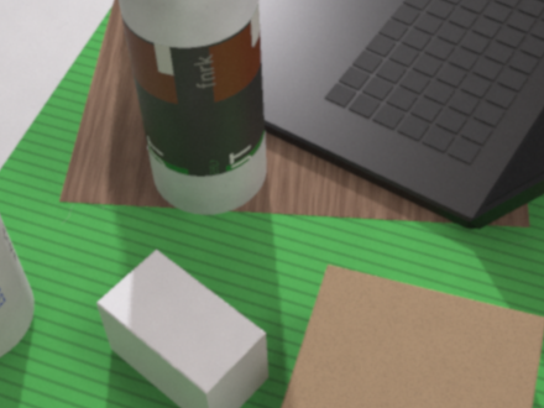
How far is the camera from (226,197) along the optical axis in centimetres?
62.2

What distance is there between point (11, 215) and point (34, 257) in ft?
0.125

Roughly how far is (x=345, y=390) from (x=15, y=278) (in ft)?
0.642

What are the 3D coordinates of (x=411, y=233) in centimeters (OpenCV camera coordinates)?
(8.9, 1.9, 62.1)

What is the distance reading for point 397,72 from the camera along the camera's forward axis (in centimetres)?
68.6

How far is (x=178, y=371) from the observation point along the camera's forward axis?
51.0 centimetres

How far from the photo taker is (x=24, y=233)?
2.063 ft

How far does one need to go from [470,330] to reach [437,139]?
0.574ft

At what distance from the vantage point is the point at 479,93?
26.47 inches

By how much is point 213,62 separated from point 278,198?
14.0cm

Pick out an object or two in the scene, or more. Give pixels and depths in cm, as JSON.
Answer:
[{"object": "laptop", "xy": [476, 43], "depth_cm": 70.1}, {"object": "box", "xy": [407, 387], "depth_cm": 49.5}]

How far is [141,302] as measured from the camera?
1.750ft

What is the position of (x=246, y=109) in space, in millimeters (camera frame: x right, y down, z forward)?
(-15, -55, 571)

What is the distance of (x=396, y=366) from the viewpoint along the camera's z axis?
50.2 centimetres

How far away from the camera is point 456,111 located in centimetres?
66.4
